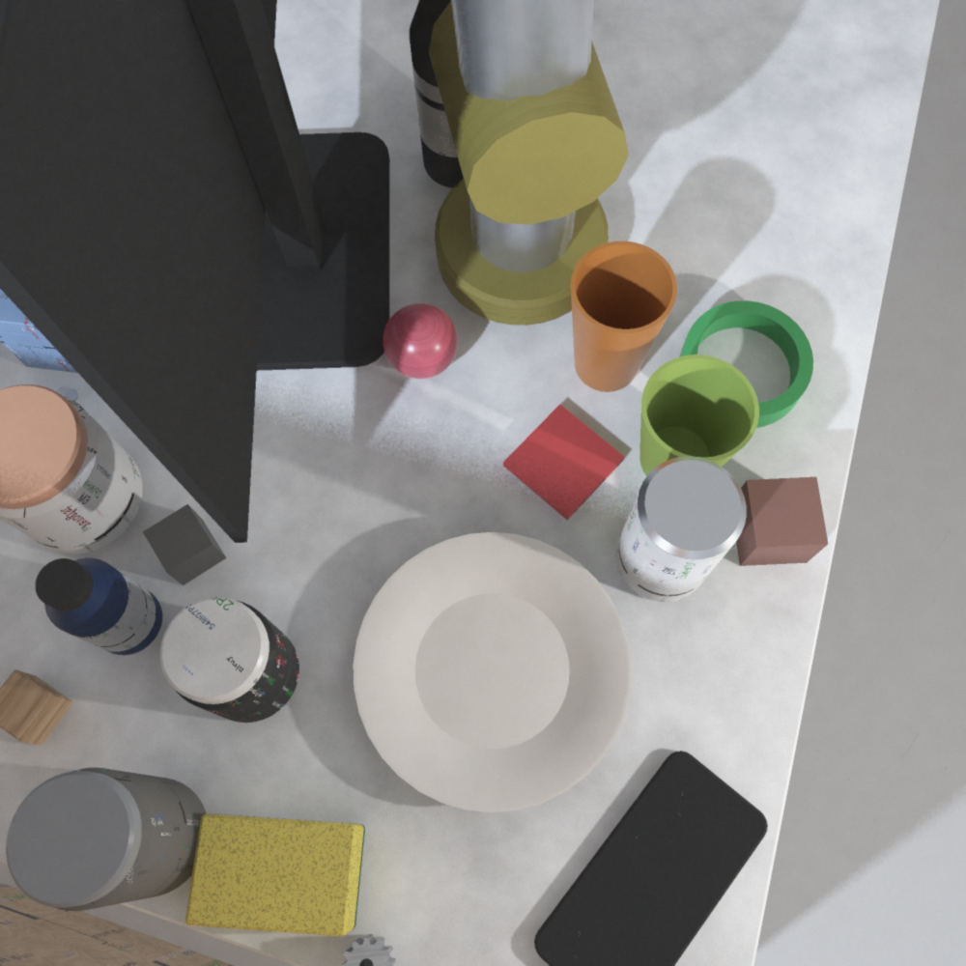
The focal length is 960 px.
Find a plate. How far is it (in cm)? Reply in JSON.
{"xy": [492, 671], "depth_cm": 66.4}
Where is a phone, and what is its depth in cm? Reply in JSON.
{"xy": [655, 872], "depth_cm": 61.5}
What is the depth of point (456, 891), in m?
0.621
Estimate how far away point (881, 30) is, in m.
0.856
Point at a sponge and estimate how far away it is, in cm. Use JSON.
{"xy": [276, 875], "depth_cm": 58.8}
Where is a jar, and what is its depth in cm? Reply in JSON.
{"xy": [63, 472], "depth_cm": 60.6}
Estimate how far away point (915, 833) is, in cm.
147.0
